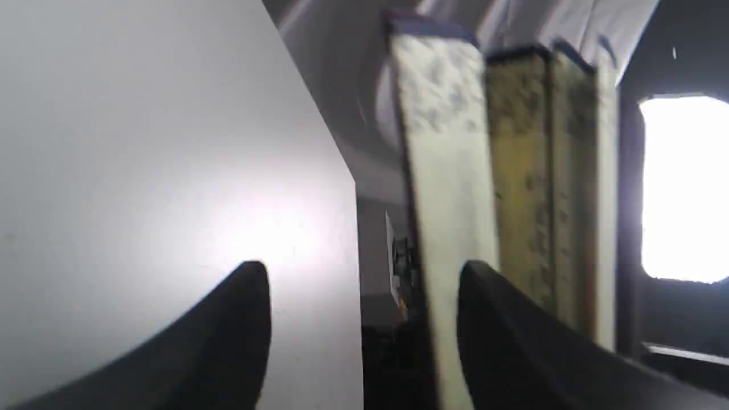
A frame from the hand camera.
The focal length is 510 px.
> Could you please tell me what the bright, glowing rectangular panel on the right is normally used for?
It looks like a light, which is normally used to illuminate a room.
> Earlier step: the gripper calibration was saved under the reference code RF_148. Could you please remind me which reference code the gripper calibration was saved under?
RF_148
> distance camera the point at [450, 170]
Roughly 0.5 feet.
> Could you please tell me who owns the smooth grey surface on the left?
The photo can't show who owns it.
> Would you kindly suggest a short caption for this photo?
Tilted gripper view beside speckled, pale upright pieces
> How far does the spot at pixel [668, 222] lie from the point of view of this shot?
Roughly 9.2 feet.
